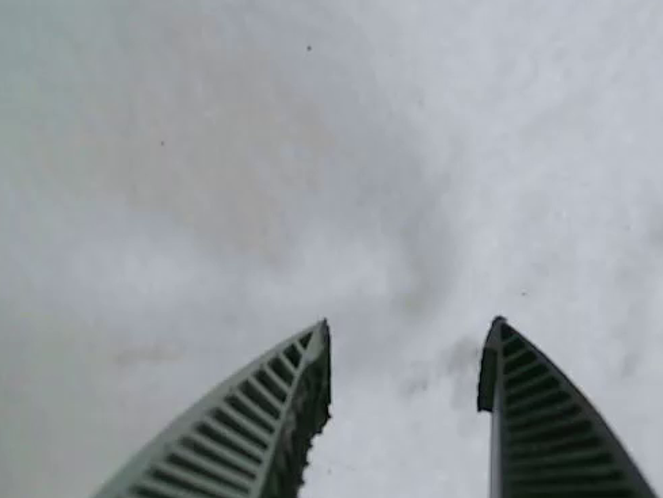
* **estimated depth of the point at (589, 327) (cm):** 13.6
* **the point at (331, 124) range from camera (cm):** 12.8
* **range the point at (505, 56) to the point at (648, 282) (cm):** 6.0
